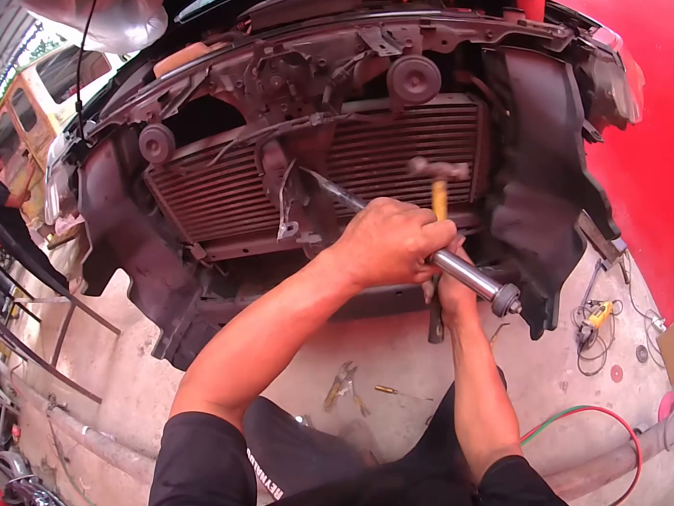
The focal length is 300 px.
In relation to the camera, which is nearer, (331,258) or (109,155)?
(331,258)

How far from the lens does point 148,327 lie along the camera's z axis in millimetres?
1429

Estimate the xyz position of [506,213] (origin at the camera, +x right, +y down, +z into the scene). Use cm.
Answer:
(29.6, -7.3, 45.3)

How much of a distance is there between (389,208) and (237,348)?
20.6cm

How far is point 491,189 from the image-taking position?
0.488 meters

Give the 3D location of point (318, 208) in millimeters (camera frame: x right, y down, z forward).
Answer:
(-32, -79, 515)

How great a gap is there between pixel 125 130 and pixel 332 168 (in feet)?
1.285

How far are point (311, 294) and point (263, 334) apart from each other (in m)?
0.065

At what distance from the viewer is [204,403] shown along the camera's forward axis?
0.815 ft

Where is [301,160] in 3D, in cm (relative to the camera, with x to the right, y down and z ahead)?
(-5.5, -14.3, 43.7)

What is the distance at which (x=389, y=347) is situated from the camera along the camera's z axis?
3.645ft

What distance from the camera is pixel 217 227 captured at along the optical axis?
1.929 feet

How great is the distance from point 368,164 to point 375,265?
0.252 m

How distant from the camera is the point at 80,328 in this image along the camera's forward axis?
1.475 m

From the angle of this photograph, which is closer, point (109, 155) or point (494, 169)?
point (109, 155)

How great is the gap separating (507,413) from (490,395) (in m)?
0.042

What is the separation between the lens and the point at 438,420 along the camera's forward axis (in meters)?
0.590

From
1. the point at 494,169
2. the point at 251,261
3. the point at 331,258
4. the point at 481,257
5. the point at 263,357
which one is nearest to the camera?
the point at 263,357

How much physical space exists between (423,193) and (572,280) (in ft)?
3.771

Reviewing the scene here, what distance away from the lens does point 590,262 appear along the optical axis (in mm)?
1080

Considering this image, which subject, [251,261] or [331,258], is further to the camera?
[251,261]

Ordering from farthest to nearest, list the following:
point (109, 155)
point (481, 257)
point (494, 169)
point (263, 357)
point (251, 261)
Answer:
point (251, 261) → point (481, 257) → point (494, 169) → point (109, 155) → point (263, 357)

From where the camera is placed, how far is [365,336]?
117.7cm
